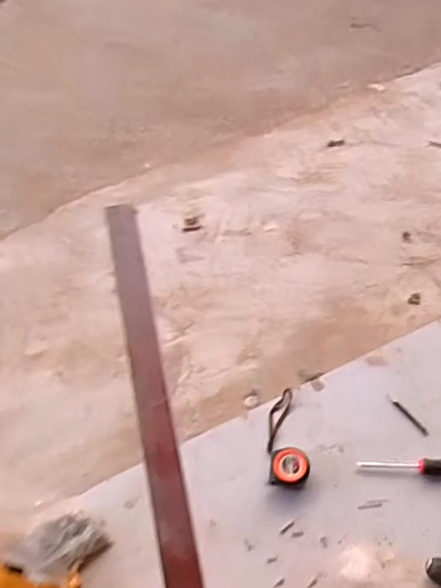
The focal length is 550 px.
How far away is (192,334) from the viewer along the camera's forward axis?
44.10 inches

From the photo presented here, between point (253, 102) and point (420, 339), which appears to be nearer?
point (420, 339)

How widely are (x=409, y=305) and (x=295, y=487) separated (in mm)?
480

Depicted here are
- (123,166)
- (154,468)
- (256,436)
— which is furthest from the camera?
(123,166)

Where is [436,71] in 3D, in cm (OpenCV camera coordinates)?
(59.1, -59.9, 158.2)

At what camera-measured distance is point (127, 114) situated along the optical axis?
5.201ft

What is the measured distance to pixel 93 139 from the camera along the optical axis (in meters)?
1.528

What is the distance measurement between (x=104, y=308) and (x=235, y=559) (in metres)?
0.589

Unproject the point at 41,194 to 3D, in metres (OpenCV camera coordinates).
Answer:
(-0.431, -0.233, 1.393)

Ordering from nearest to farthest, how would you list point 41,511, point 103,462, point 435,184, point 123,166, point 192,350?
point 41,511 < point 103,462 < point 192,350 < point 435,184 < point 123,166

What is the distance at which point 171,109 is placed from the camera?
1579 millimetres

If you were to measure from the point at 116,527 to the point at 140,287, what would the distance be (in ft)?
1.256

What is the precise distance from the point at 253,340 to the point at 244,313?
80 millimetres

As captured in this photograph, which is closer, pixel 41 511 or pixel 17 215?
pixel 41 511

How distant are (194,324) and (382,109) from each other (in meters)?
0.796

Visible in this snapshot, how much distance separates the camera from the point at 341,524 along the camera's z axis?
2.600 feet

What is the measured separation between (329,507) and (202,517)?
0.644 ft

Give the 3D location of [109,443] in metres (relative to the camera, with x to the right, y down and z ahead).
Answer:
(-0.201, 0.273, 0.979)

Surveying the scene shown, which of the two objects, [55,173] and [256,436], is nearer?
[256,436]

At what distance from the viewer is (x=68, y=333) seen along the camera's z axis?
113.4cm

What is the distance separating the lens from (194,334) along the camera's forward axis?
112.0 centimetres

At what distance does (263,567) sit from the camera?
759 millimetres

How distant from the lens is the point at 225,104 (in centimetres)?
157.7
